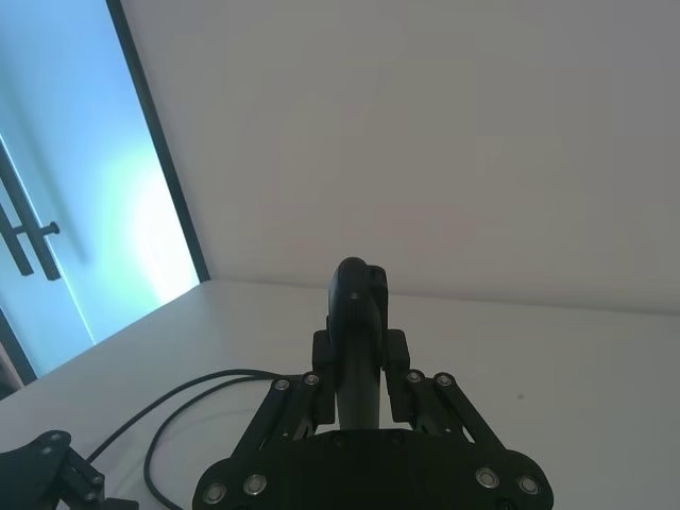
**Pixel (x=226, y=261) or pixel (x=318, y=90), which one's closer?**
pixel (x=318, y=90)

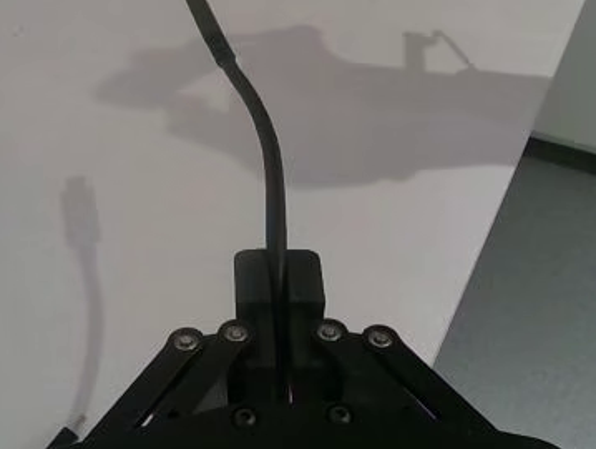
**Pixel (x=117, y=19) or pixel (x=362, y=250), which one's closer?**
pixel (x=362, y=250)

